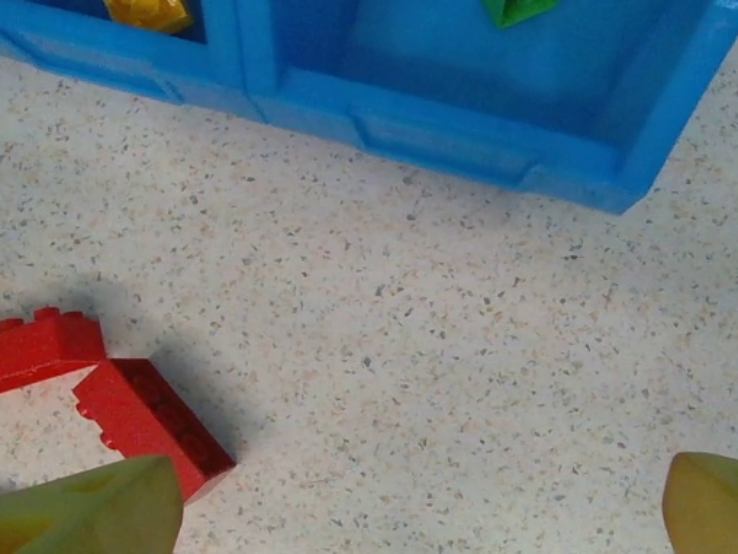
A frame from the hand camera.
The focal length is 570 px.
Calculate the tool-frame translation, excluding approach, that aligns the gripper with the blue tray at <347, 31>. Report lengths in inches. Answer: To line the gripper up with the blue tray at <347, 31> in its own frame, it should move 1.3in to the left and 2.2in up.
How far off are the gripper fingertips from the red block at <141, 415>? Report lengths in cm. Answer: The gap is 16.6cm.
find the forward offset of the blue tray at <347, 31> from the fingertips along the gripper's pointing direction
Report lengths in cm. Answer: 22.2cm more.
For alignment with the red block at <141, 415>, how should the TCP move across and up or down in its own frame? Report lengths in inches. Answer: It's 4.2in to the left and 2.9in down in the gripper's frame.
